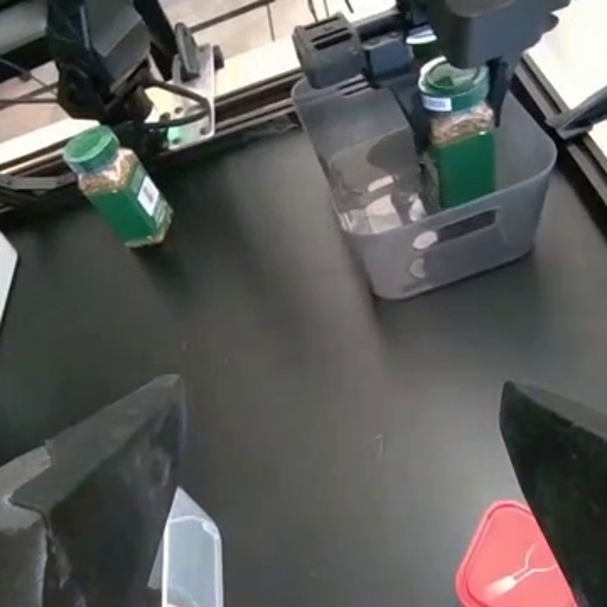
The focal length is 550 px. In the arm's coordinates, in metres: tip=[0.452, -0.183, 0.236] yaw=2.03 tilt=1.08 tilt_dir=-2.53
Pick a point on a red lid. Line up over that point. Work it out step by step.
Red lid: pixel (511, 575)
Where the gripper would land: below the picture
Gap right in the picture ≈ 0.035 m
Gap up in the picture ≈ -0.001 m
Picture right, in the arm's axes = (cos(yaw), sin(yaw)) = (cos(2.03), sin(2.03)) = (-0.443, 0.896)
Picture up, in the arm's axes = (-sin(yaw), cos(yaw)) = (-0.896, -0.443)
Move = gap right * picture right + gap up * picture up = 0.035 * (-0.443, 0.896) + (-0.001) * (-0.896, -0.443) = (-0.015, 0.032) m
Target = tip + move = (0.452, -0.183) + (-0.015, 0.032) = (0.437, -0.151) m
Distance to move = sqrt((-0.015)^2 + 0.032^2) = 0.035 m
Lined up before the move (within 0.02 m)? 0.035 >= 0.02, so no
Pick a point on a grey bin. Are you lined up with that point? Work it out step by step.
Grey bin: pixel (420, 250)
Where the gripper would land: below the picture
Gap right in the picture ≈ 0.027 m
Gap up in the picture ≈ 0.203 m
Picture right, in the arm's axes = (cos(yaw), sin(yaw)) = (cos(2.03), sin(2.03)) = (-0.443, 0.896)
Picture up, in the arm's axes = (-sin(yaw), cos(yaw)) = (-0.896, -0.443)
Move = gap right * picture right + gap up * picture up = 0.027 * (-0.443, 0.896) + 0.203 * (-0.896, -0.443) = (-0.194, -0.066) m
Target = tip + move = (0.452, -0.183) + (-0.194, -0.066) = (0.258, -0.249) m
Distance to move = sqrt((-0.194)^2 + (-0.066)^2) = 0.205 m
Lined up (within 0.02 m)? 0.205 >= 0.02, so no
